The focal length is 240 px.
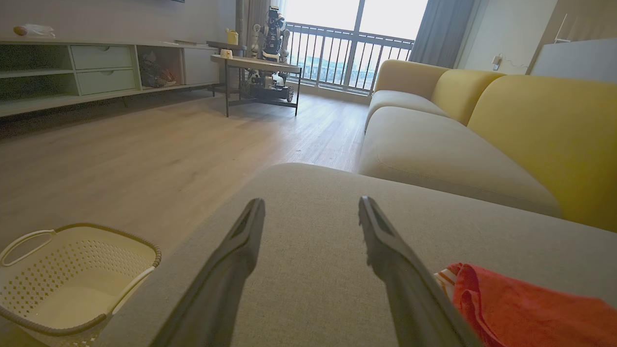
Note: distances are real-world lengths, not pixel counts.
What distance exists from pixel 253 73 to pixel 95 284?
2818 millimetres

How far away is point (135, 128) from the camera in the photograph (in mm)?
1599

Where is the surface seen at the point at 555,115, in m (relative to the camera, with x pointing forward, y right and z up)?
(0.815, 0.885, 0.210)

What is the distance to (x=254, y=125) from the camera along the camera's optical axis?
203.2 centimetres

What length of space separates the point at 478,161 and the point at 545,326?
0.70 metres

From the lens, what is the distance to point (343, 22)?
3663mm

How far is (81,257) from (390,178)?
0.86m

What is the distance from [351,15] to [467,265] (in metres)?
4.18

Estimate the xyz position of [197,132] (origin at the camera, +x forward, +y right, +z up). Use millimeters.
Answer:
(1703, -786, 294)

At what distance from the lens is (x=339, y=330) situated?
216mm

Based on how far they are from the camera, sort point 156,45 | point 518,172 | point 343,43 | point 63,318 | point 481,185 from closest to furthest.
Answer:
point 63,318 → point 481,185 → point 518,172 → point 156,45 → point 343,43

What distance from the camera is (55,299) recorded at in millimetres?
528

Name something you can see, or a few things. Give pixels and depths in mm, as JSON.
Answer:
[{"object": "garment", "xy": [524, 311], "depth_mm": 205}, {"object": "basket", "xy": [71, 276], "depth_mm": 575}, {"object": "table", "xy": [256, 64], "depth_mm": 2025}]

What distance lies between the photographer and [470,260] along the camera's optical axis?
0.30 m

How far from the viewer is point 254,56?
2833 mm

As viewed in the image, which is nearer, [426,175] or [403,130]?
[426,175]

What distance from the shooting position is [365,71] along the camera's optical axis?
12.472 feet

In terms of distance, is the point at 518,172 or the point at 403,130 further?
the point at 403,130
